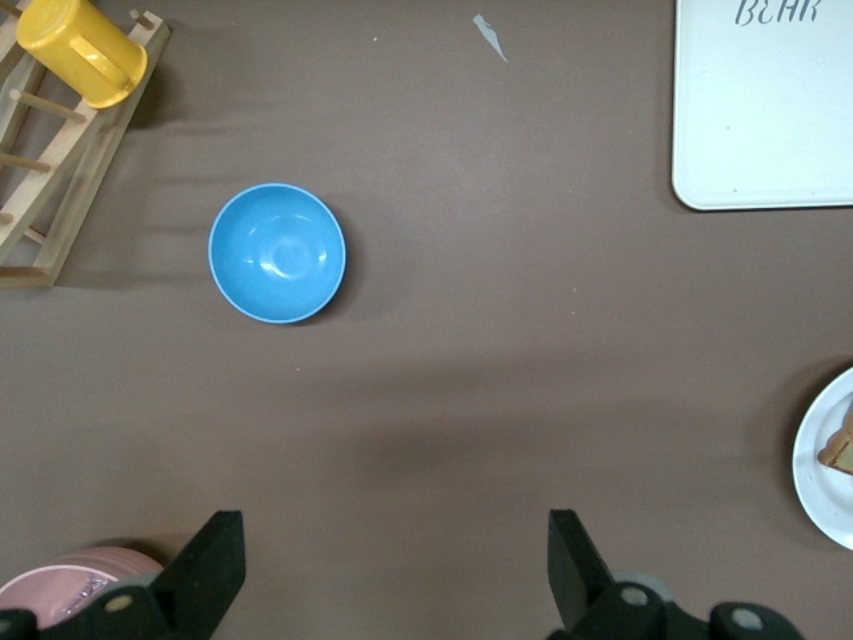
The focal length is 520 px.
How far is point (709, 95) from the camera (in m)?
0.513
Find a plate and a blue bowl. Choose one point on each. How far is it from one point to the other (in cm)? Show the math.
Plate: pixel (824, 490), depth ≈ 54.7 cm
Blue bowl: pixel (276, 250), depth ≈ 53.6 cm
Gap in the image plane ≈ 63.4 cm
Depth gap = 54.7 - 53.6 = 1.1 cm
Total distance = sqrt(gap in the image plane^2 + depth gap^2) = sqrt(63.4^2 + 1.1^2) = 63.4 cm
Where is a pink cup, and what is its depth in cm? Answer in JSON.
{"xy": [60, 587], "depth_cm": 55.5}
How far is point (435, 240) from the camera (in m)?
0.540
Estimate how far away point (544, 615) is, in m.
0.584
